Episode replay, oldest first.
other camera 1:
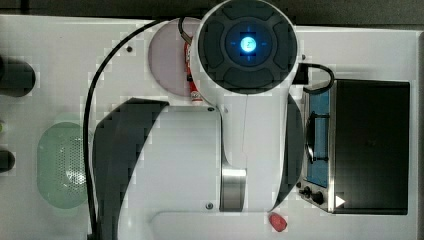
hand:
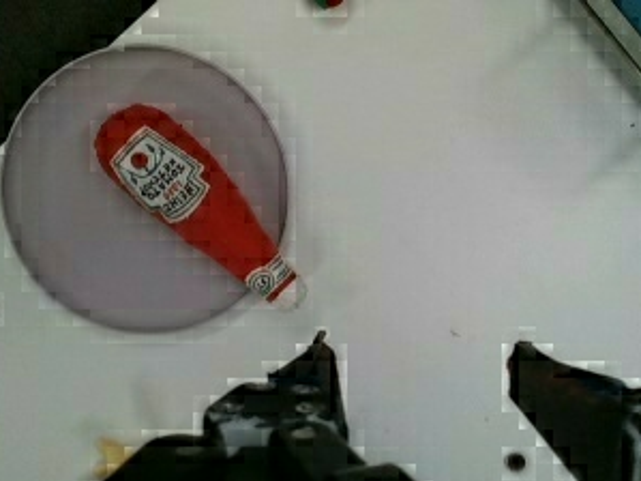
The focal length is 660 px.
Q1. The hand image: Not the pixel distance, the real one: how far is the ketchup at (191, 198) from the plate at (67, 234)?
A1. around 4.6 inches

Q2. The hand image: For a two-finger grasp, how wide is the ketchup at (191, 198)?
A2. around 2.3 inches

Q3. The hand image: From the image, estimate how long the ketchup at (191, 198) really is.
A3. around 8.5 inches

